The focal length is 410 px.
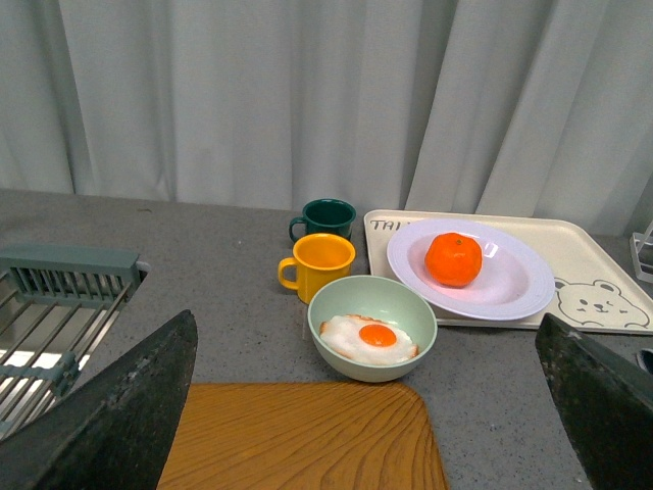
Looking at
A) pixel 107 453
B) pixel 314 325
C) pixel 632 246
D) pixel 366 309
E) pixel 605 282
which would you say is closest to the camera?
pixel 107 453

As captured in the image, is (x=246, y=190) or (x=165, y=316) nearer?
(x=165, y=316)

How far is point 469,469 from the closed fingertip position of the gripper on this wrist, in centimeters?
32.1

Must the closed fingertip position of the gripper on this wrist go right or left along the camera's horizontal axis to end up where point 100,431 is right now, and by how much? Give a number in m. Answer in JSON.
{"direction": "left", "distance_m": 0.046}

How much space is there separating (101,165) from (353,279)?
1.656 ft

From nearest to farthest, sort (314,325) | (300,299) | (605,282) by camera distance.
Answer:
(314,325) → (300,299) → (605,282)

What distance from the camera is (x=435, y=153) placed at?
642 millimetres

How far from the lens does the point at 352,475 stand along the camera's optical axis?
0.325m

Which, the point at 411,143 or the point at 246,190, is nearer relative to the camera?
the point at 411,143

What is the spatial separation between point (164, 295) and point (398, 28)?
47.2 centimetres

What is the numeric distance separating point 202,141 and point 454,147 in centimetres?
40.4

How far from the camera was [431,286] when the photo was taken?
552mm

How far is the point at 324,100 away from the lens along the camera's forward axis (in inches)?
24.46

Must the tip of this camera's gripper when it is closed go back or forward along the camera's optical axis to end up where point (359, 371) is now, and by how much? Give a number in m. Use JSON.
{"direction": "forward", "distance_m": 0.279}

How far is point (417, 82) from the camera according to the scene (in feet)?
1.973

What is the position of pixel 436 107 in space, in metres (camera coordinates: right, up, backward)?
(0.162, 0.211, -0.599)

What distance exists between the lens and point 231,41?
0.574 meters

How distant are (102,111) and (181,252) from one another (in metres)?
0.262

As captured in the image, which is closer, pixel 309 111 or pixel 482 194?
pixel 309 111

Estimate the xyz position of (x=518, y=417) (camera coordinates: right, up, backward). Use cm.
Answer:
(18.9, -16.3, -39.6)

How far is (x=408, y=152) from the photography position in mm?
663

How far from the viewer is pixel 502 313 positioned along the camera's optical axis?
0.481 m

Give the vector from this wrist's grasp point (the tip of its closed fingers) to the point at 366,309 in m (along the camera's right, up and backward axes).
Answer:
(0.038, -0.051, -0.378)

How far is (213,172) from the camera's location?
0.692 m

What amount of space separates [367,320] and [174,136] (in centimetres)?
44.3

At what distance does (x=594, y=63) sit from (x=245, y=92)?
50.3cm

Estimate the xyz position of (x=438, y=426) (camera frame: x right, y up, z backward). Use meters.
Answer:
(0.106, -0.166, -0.383)
